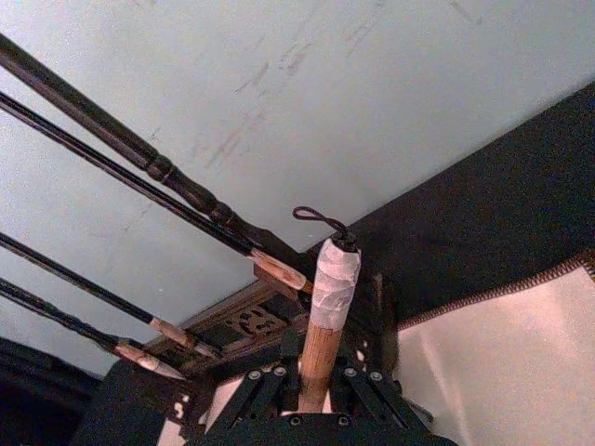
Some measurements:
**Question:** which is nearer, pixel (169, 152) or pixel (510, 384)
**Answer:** pixel (510, 384)

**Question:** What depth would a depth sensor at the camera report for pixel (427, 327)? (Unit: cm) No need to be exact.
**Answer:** 25 cm

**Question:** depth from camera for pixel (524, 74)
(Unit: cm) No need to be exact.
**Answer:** 28 cm

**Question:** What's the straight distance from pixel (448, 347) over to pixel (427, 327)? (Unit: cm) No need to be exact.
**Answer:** 2 cm

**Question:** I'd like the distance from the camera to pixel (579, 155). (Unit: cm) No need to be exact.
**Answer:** 24 cm

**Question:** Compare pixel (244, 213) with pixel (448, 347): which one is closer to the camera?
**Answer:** pixel (448, 347)

